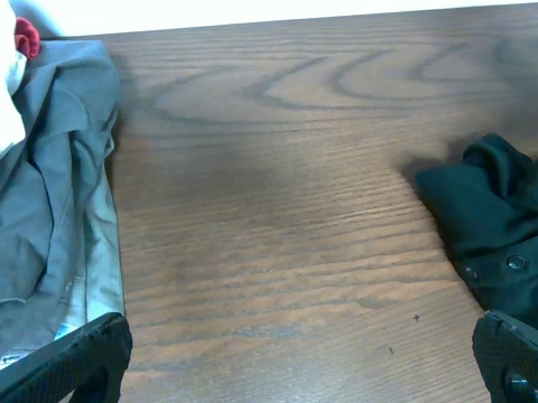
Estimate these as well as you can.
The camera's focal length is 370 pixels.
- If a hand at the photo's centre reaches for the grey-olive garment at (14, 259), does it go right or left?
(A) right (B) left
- B
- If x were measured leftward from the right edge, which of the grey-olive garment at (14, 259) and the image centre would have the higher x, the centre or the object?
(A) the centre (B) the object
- B
